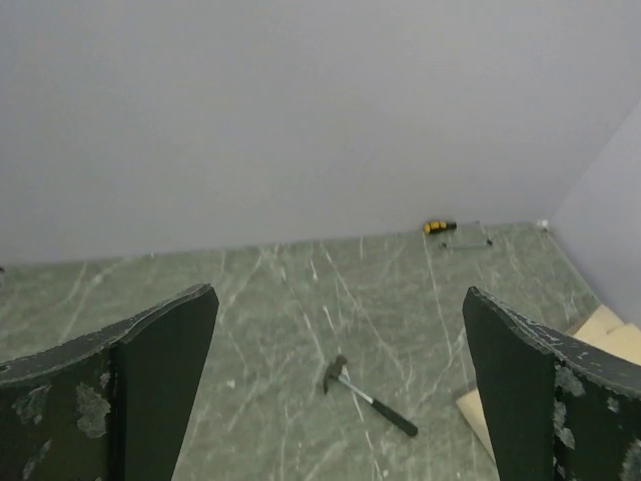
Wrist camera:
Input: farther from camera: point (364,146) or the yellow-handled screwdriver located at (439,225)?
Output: The yellow-handled screwdriver located at (439,225)
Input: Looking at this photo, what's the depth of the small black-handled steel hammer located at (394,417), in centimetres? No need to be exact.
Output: 65 cm
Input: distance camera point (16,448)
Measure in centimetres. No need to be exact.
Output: 7 cm
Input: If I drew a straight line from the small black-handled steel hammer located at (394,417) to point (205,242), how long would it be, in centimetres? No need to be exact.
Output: 45 cm
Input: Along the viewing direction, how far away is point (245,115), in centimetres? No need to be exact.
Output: 66 cm
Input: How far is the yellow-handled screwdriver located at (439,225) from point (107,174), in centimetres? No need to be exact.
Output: 65 cm
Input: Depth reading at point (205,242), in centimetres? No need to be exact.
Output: 82 cm
